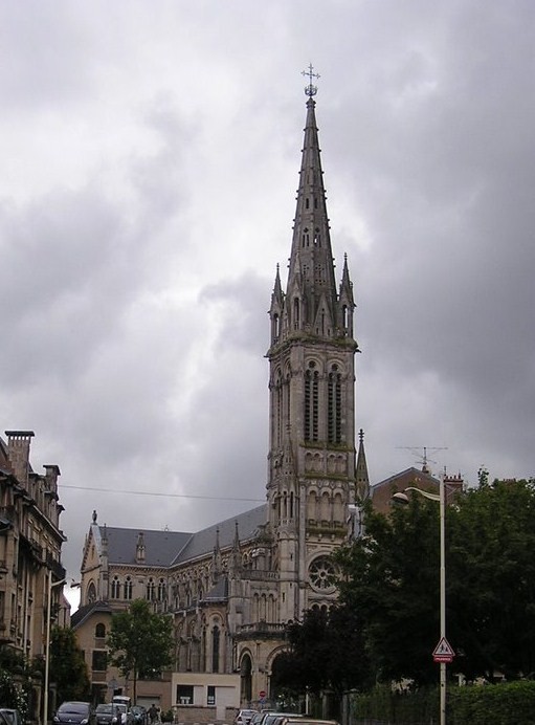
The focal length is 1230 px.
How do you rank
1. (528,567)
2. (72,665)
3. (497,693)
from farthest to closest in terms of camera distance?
(72,665), (528,567), (497,693)

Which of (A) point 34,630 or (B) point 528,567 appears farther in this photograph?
(A) point 34,630

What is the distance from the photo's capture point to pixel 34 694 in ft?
206

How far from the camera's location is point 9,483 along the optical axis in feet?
182

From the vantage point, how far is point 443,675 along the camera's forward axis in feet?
113

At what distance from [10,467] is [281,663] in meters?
23.8

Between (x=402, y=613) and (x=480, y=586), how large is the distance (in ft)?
8.93

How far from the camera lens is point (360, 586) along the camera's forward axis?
42.4m

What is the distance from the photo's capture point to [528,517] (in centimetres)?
4272

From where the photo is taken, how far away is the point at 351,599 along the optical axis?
43.1 meters

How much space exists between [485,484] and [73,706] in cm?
1905

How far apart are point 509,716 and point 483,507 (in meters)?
11.8

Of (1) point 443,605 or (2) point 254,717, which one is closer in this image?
(1) point 443,605

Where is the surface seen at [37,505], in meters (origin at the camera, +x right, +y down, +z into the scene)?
(-12.39, 7.69, 66.00)

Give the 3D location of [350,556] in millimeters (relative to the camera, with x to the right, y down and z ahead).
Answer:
(2988, 7017, 44312)

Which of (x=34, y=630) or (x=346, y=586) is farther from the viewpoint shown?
(x=34, y=630)

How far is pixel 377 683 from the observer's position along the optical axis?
2131 inches

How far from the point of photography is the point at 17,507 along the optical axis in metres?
57.4

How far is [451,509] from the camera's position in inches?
1795

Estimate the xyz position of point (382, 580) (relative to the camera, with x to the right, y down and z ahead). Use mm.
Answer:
(3985, 7553, 42438)

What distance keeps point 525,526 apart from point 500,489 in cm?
205

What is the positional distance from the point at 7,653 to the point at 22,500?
10070mm

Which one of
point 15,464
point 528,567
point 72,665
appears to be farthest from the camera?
point 72,665
